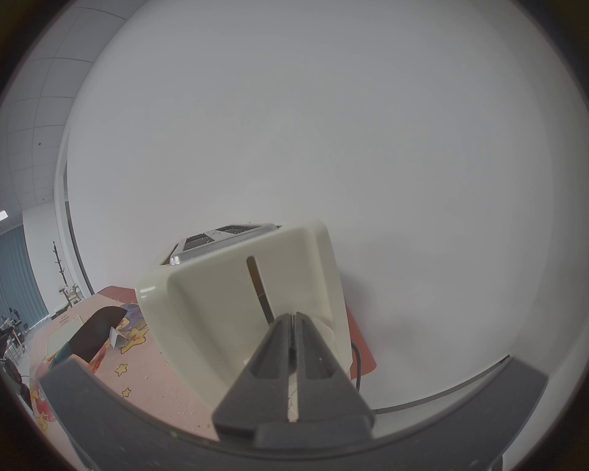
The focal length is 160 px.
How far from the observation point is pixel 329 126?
0.219 metres

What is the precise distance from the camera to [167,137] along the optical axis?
0.907 ft

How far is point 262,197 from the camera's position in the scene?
0.885ft

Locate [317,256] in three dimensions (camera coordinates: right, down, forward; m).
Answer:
(0.015, 0.013, 0.097)

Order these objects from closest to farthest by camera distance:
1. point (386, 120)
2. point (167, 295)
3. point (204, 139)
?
1. point (167, 295)
2. point (386, 120)
3. point (204, 139)

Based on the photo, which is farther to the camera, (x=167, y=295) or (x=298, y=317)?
(x=298, y=317)

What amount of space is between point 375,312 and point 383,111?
0.372m

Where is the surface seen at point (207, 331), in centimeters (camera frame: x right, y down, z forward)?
(-4.6, 5.1, 7.0)

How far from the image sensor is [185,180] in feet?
0.960

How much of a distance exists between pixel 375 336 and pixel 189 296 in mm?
392

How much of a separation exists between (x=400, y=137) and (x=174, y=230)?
0.501m

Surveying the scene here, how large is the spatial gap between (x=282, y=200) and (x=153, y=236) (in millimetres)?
388

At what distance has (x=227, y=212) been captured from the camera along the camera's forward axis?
29.0cm

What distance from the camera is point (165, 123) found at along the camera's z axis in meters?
0.269

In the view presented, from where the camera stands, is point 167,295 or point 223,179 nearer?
point 167,295

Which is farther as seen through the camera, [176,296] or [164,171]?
[164,171]

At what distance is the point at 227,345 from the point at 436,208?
32.9 centimetres

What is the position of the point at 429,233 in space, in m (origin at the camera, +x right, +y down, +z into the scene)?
(0.238, -0.002, 0.227)

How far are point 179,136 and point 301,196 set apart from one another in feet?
1.019

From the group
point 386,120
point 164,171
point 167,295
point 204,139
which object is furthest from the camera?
point 164,171

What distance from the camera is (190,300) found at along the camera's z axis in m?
0.066

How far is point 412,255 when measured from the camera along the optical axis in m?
0.245

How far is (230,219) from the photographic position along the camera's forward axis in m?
0.292
